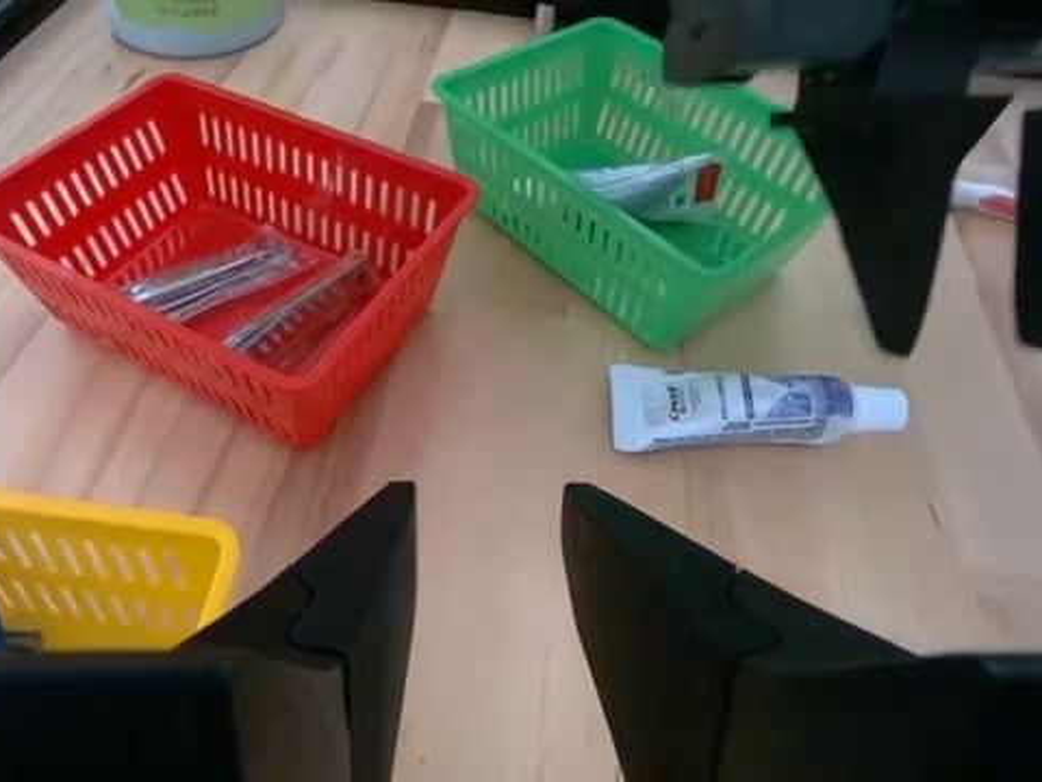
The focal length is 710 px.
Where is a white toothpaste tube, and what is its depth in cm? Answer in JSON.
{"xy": [680, 409], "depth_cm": 25.5}
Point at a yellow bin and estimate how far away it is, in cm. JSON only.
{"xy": [107, 576], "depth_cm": 18.5}
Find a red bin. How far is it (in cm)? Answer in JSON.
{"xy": [189, 155], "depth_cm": 30.6}
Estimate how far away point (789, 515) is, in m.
0.24
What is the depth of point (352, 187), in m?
0.28
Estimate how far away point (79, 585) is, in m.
0.19
